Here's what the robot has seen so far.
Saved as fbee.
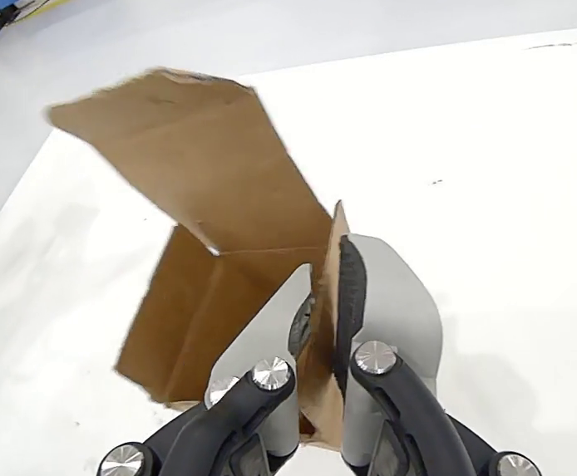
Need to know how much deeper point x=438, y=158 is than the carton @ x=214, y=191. Depth difference is 14.5 cm.
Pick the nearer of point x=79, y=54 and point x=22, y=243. Point x=22, y=243 is the nearer one.
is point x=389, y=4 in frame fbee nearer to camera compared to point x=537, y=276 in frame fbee no
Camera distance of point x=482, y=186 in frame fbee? Close to 26.5 cm.
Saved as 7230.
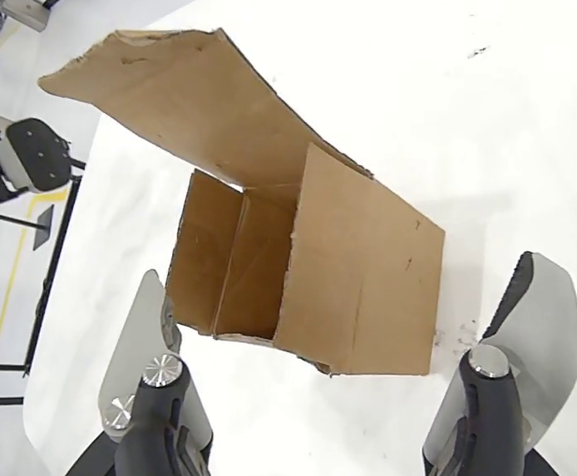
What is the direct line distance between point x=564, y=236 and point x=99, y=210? Estimated: 54.8 cm.
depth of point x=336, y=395 23.8 cm.
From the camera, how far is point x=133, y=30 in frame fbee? Looks like 234.8 cm.
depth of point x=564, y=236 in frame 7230 Its depth is about 17.2 cm.
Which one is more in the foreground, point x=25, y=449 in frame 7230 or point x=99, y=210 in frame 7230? Point x=99, y=210 in frame 7230, by the look of it.
